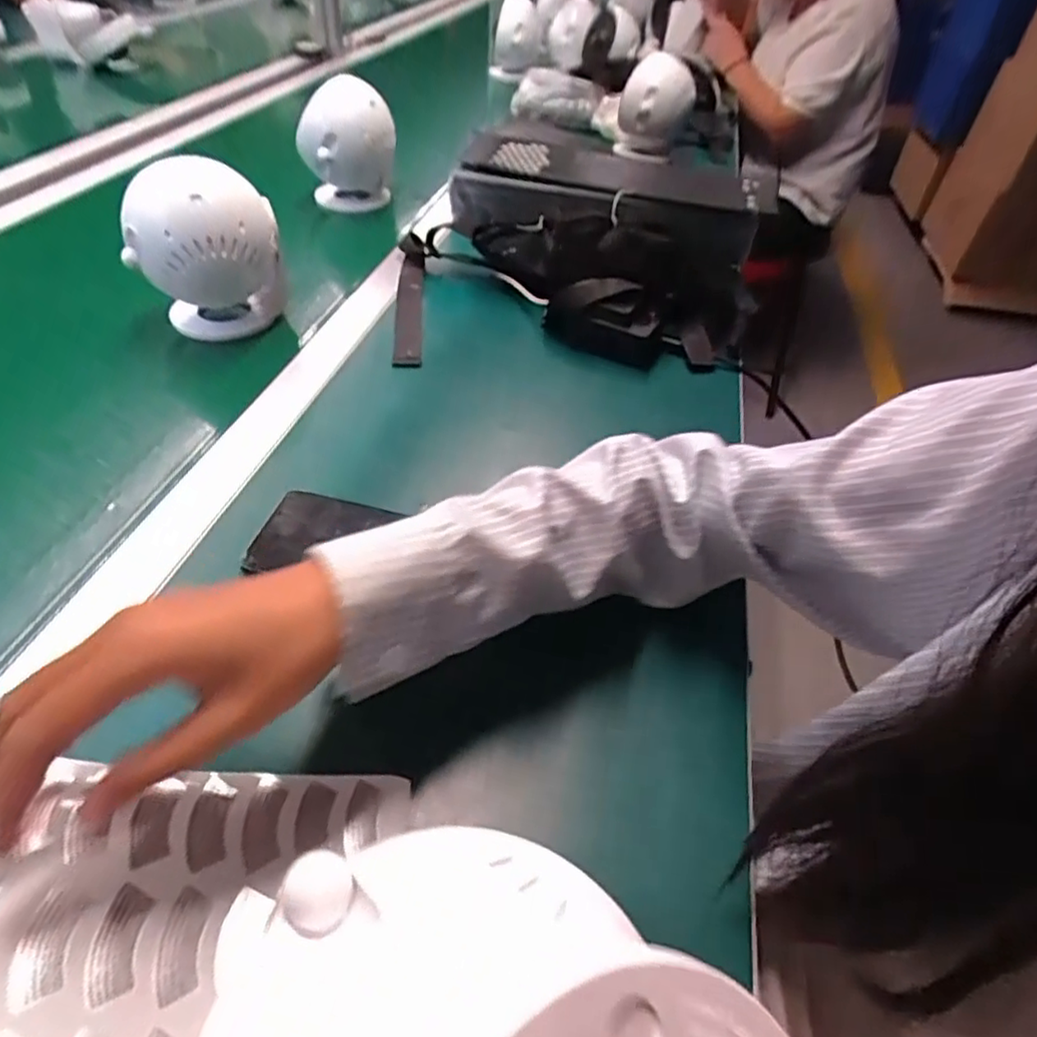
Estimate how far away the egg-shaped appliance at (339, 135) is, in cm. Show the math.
Opposite edges: (346, 73), (346, 213)
Physical size ≈ 16.9 cm
Size in pixels = 213 - 73 = 140 px
Focal length ≈ 640 px
Distance from the camera = focal length · physical size / size in pixels = 640 · 16.9 / 140 = 77.3 cm
